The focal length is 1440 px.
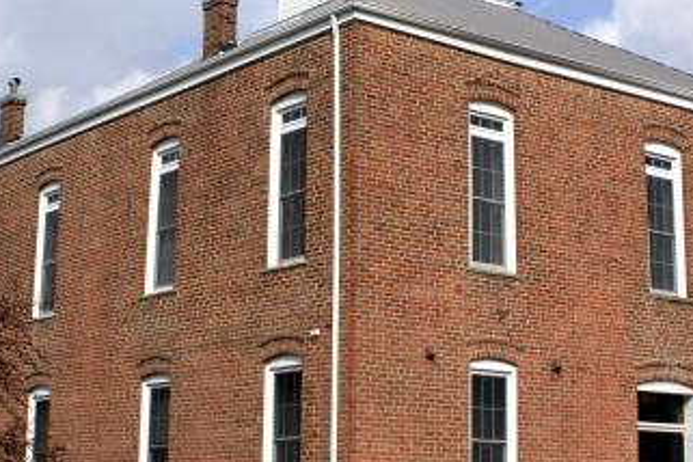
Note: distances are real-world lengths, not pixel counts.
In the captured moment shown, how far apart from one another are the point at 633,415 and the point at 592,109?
183 inches

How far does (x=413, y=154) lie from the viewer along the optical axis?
64.2 ft

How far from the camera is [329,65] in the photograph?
19816 millimetres

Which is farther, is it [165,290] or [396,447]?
[165,290]

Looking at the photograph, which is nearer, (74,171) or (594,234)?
(594,234)

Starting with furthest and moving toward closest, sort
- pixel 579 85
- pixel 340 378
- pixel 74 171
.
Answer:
pixel 74 171 > pixel 579 85 > pixel 340 378

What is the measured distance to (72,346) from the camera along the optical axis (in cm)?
2496

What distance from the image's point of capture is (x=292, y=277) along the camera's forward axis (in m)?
19.8

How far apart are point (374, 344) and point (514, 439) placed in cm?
270

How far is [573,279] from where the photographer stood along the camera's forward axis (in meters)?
21.0

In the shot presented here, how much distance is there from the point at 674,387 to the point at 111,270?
9.39m

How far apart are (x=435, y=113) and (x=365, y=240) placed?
2.30m

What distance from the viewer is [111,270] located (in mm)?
24276

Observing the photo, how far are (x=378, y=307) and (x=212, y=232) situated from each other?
3991 mm

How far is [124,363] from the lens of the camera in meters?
23.4

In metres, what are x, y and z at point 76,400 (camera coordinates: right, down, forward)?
(-4.58, 2.88, 24.56)

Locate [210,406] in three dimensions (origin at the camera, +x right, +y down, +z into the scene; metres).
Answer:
(-1.98, 2.57, 21.10)

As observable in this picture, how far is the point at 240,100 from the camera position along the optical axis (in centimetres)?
2165

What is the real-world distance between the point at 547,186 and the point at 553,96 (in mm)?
1437

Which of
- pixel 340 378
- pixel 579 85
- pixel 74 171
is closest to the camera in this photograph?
pixel 340 378

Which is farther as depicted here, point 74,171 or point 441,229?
point 74,171

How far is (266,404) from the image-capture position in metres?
20.0

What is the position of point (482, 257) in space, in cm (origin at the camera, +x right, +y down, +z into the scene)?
(191, 38, 2026)
